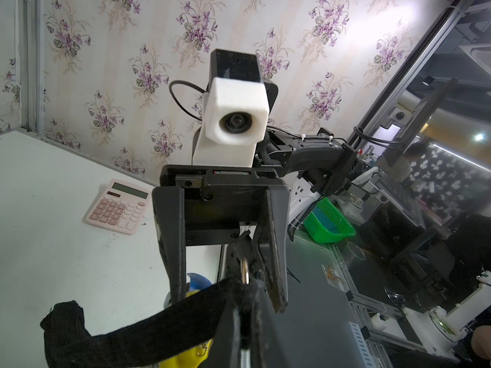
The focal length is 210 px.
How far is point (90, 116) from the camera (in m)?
0.710
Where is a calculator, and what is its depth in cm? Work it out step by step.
Location: (120, 208)
Opposite edges: (111, 230), (127, 182)
Span in the image = √((127 − 111)² + (230 − 182)²) = 51 px
Real span ≈ 14.9 cm
Depth = focal length × real span ÷ span in the image = 210 × 14.9 ÷ 51 = 61.4 cm
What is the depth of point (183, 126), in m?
0.738
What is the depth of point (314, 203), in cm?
50.8
